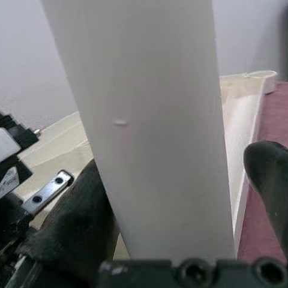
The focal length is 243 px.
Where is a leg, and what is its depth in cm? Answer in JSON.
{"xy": [152, 120], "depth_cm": 5.9}
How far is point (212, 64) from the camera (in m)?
0.061
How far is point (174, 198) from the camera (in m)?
0.063
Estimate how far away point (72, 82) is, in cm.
6.4
